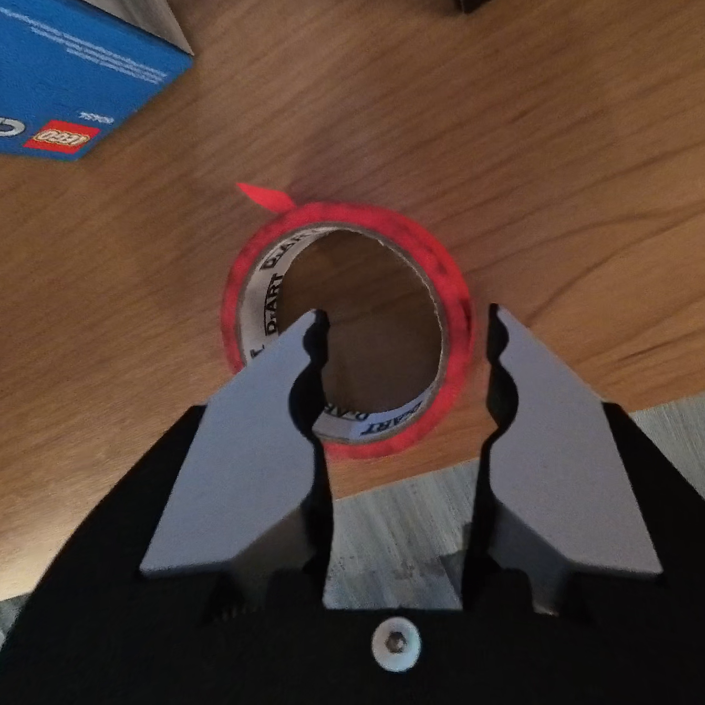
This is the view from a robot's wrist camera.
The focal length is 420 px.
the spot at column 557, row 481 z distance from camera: 7.0 cm
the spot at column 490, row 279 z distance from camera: 15.2 cm
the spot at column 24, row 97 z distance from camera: 15.3 cm
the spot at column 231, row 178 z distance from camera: 17.9 cm
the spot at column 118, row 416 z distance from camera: 23.7 cm
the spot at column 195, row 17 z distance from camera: 16.6 cm
